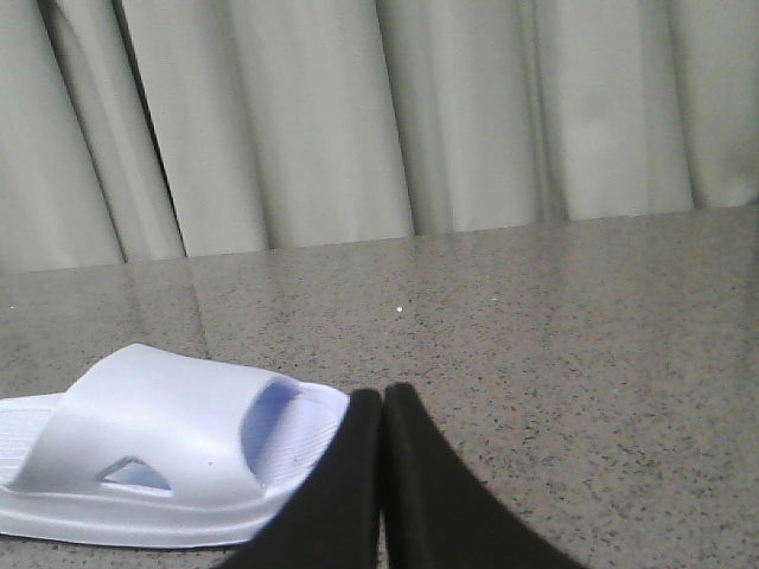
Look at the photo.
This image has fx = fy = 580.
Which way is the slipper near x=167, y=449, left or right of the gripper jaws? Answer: left
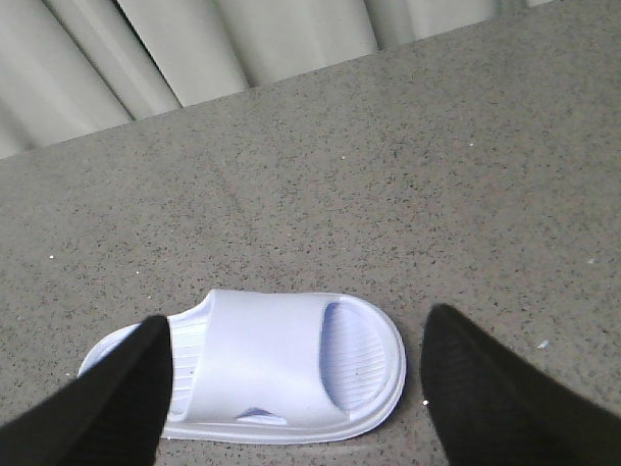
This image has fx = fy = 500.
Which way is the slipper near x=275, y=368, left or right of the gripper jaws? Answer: left
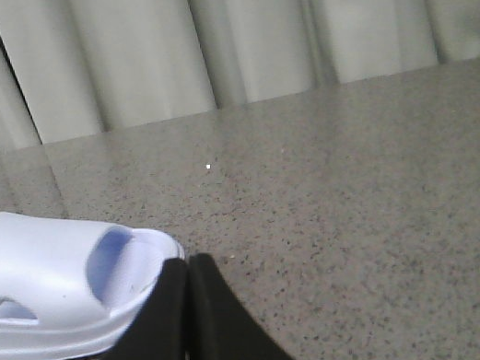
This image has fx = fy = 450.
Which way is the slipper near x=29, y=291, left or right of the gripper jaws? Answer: left
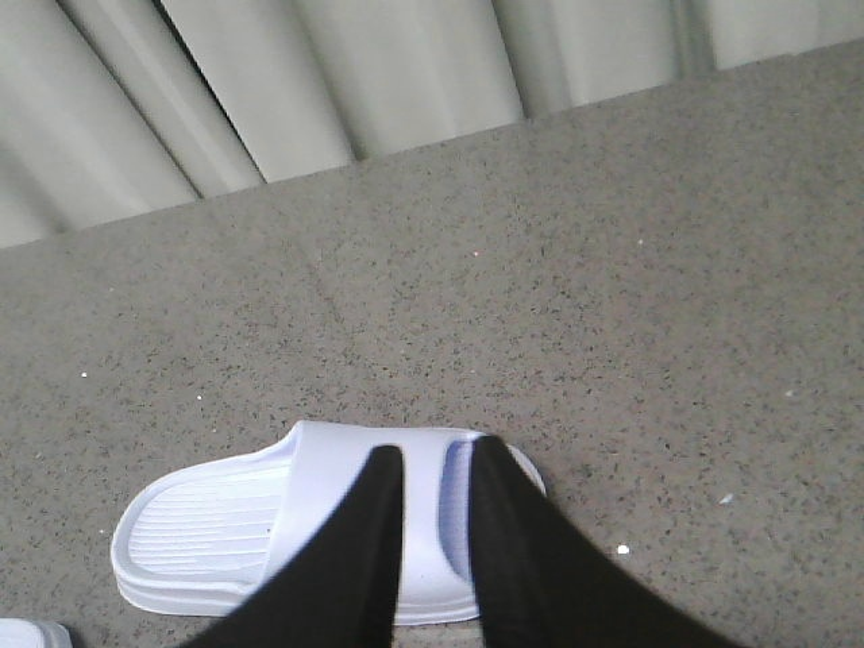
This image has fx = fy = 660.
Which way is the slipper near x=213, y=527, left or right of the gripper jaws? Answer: left
